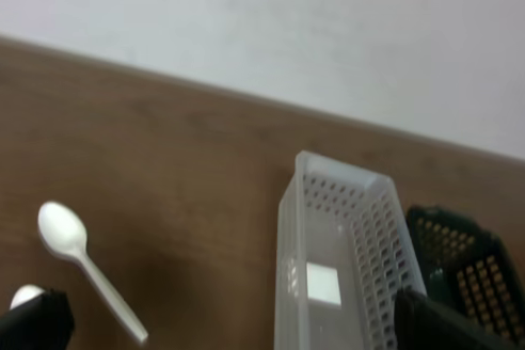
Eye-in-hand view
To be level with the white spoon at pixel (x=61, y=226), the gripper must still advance 8.8 inches.
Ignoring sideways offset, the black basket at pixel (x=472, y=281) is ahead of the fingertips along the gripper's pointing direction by 10.0 inches.
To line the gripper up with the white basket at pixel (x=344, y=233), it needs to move 6.1 inches right.
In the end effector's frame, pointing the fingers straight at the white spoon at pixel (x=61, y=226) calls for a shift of 6.6 inches left and 4.6 inches down.
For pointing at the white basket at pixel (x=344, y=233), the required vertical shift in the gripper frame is down.
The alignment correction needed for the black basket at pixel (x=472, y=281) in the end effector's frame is 11.7 inches right and 8.5 inches down.
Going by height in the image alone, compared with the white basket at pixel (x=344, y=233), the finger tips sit lower.
